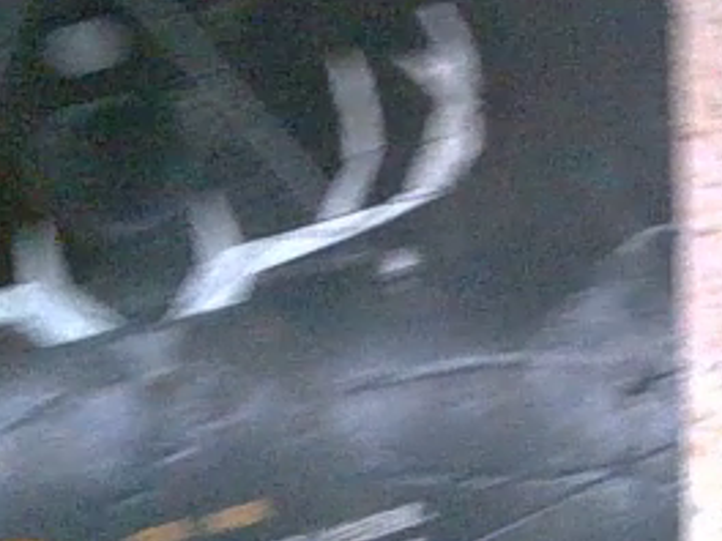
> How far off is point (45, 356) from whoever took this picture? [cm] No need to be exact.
14 cm.
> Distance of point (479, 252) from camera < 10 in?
Yep.
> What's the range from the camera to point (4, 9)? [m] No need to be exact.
0.12 m.
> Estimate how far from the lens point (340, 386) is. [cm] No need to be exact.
14 cm.
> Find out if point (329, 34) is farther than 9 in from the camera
Nope.
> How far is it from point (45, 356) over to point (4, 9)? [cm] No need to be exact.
4 cm.
